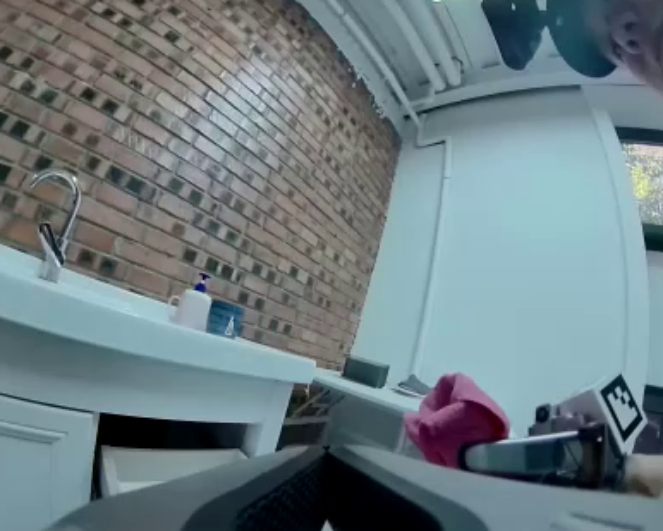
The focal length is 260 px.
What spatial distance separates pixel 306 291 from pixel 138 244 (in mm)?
711

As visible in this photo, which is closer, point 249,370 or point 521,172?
point 249,370

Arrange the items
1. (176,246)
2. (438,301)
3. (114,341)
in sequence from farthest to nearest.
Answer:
1. (438,301)
2. (176,246)
3. (114,341)

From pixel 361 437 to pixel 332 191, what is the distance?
4.112 feet

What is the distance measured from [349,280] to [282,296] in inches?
18.34

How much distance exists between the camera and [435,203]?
1560 mm

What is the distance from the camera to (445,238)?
4.642 ft

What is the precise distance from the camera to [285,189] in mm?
1095

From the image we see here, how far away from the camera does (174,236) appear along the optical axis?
747 mm

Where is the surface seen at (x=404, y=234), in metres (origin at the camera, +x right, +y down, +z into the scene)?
(0.445, -0.194, 1.582)

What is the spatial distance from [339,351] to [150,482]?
1.13 meters

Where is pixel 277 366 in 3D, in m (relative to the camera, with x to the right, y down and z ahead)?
(-0.094, 0.176, 0.420)

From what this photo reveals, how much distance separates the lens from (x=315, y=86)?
4.064 ft

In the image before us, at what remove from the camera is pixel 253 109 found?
972 mm

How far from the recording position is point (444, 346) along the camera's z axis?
1.17m

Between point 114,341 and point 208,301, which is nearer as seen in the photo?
point 114,341

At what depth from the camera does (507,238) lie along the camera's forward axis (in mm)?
1225

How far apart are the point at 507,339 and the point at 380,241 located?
0.92 meters

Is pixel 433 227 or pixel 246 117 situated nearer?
pixel 246 117

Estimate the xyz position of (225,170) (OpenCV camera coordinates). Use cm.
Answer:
(-37.3, -35.1, 88.7)

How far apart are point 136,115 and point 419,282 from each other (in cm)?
142.9

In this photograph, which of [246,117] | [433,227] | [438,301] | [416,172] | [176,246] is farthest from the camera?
[416,172]

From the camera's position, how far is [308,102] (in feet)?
3.95
